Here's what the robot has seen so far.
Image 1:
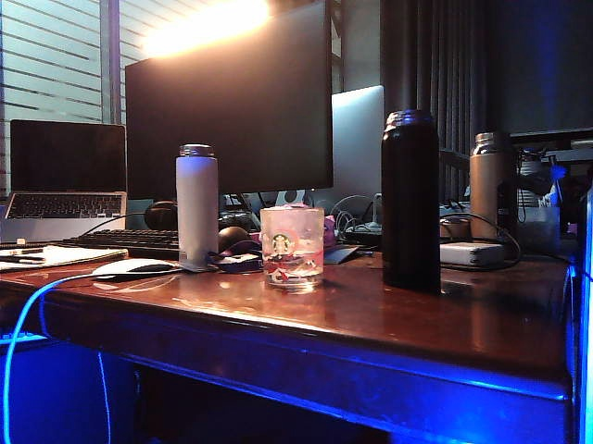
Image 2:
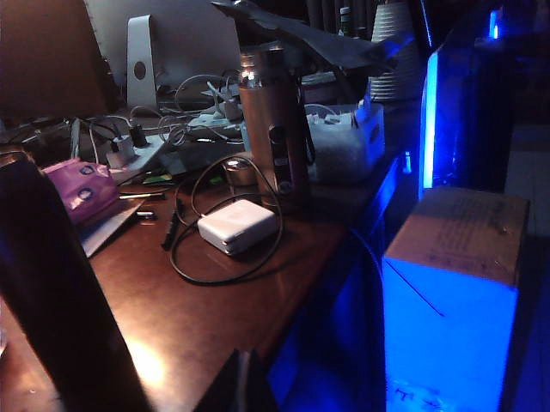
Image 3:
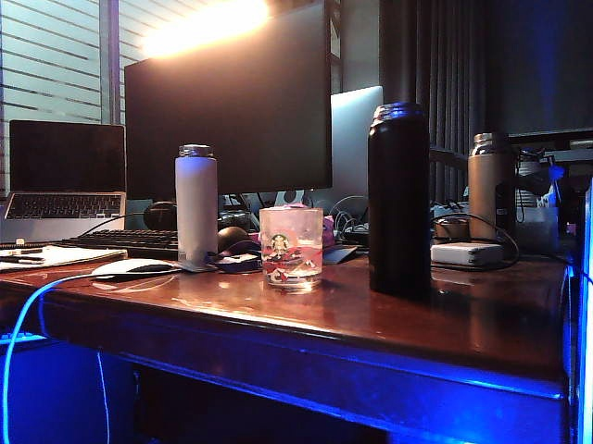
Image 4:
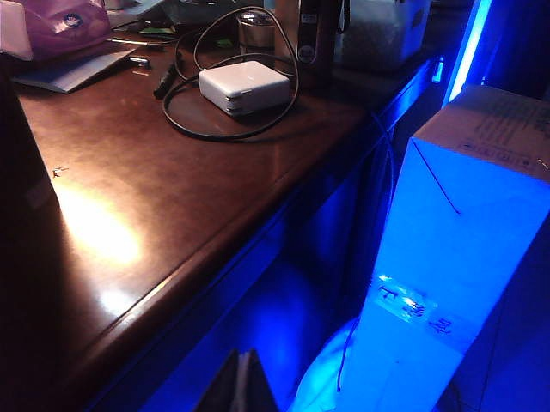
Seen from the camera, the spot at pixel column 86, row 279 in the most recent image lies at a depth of 23.6 centimetres.
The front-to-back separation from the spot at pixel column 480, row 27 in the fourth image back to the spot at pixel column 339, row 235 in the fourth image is 28.8 centimetres.
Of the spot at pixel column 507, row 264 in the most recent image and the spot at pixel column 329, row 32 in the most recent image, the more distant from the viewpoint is the spot at pixel column 329, row 32 in the most recent image.
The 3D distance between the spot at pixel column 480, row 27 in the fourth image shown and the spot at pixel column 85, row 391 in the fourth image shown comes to 65.2 centimetres.
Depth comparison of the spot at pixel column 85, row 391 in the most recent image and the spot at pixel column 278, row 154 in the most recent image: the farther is the spot at pixel column 278, row 154 in the most recent image.
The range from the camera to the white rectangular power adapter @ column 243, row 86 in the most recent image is 41.0 centimetres.
